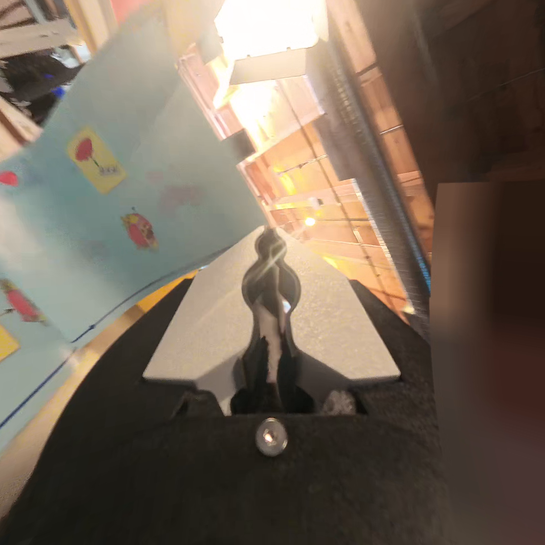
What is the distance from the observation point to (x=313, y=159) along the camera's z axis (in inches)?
177.90

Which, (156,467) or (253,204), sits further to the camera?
(253,204)

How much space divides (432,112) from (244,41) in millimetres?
2119

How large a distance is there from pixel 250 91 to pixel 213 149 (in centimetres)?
561.6

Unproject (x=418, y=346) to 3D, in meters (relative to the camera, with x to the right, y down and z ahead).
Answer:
(0.039, 0.019, 0.073)

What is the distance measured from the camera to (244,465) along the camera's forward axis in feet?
0.161

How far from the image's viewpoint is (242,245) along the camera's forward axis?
11.4 cm

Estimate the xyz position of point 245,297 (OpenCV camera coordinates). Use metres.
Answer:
(-0.009, 0.008, 0.089)

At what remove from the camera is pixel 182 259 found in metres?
0.171

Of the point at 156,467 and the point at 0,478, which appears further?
the point at 0,478

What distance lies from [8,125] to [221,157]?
1.742 ft

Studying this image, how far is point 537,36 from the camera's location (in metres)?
1.675

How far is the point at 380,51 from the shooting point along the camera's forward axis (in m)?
1.982

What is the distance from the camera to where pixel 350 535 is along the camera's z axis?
0.138 feet

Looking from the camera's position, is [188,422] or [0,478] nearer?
[188,422]

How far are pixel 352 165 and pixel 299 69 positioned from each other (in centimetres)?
218.1

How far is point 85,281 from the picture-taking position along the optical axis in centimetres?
17.6

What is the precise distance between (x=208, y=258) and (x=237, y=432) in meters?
0.122

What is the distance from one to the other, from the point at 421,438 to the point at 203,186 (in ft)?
0.469

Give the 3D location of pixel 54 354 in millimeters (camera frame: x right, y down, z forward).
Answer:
(-111, 41, 140)

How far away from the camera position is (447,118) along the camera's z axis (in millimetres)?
2095
